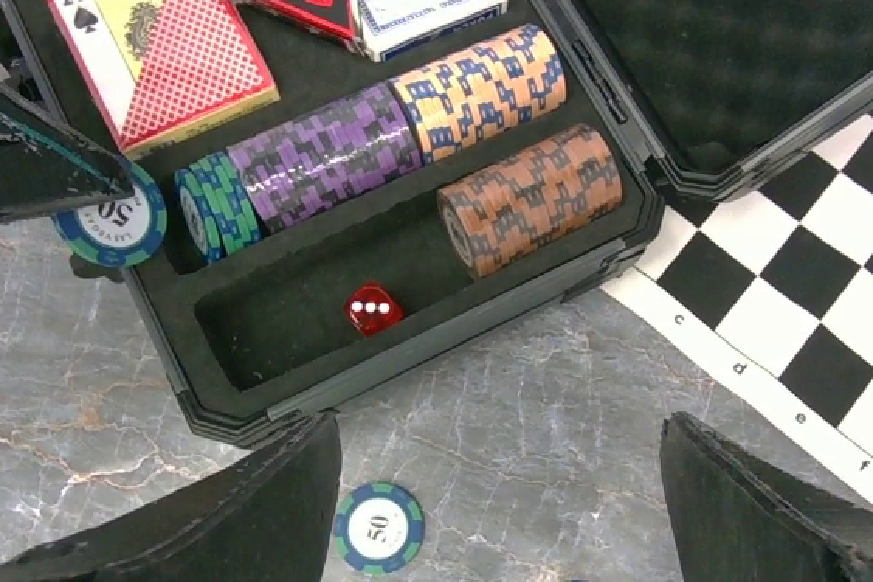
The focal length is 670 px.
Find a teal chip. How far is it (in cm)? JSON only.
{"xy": [115, 230], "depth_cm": 23.2}
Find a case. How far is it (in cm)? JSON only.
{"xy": [726, 67], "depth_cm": 28.4}
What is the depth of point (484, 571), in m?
0.301
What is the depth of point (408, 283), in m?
0.287
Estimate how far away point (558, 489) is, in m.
0.309
